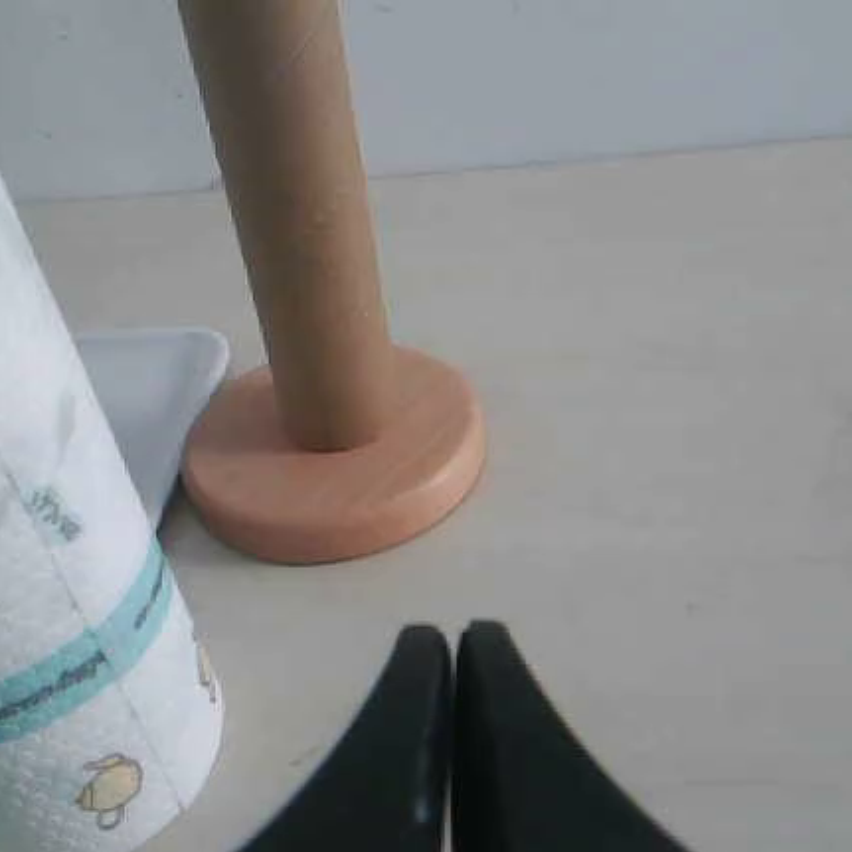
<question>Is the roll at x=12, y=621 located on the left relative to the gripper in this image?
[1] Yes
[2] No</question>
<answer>1</answer>
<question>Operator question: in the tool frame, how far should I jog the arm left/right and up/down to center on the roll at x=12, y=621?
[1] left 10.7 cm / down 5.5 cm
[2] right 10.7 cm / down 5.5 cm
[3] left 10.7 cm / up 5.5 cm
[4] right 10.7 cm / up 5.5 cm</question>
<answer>1</answer>
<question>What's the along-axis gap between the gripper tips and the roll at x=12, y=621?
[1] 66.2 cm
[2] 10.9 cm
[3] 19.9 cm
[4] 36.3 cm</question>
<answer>2</answer>
